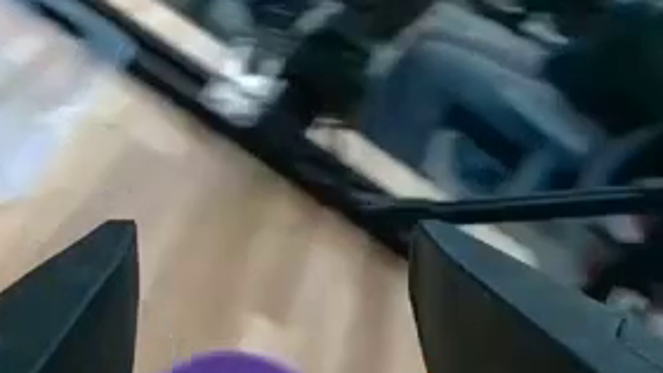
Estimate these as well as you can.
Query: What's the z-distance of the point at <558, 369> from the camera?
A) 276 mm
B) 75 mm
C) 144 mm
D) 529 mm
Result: B
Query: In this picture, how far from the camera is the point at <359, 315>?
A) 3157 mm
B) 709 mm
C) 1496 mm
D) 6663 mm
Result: B
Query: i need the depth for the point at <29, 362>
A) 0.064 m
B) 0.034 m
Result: A
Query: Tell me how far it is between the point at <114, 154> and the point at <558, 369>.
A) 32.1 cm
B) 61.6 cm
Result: B
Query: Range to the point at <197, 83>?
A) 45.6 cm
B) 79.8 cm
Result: B
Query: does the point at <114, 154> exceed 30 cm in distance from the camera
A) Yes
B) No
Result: A
